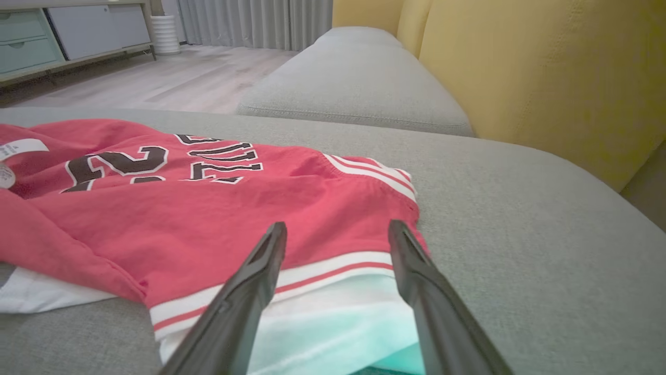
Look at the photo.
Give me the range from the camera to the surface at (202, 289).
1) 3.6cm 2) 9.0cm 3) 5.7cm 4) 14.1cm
4
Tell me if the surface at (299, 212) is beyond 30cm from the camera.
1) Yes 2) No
2
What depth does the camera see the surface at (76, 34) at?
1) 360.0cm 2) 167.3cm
2
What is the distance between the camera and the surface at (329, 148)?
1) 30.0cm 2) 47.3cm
1
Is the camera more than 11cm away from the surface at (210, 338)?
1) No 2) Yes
1
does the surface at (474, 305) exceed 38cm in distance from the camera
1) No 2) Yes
1
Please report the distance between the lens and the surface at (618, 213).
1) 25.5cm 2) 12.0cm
1
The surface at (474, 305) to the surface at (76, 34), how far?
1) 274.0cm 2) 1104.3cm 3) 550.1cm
1
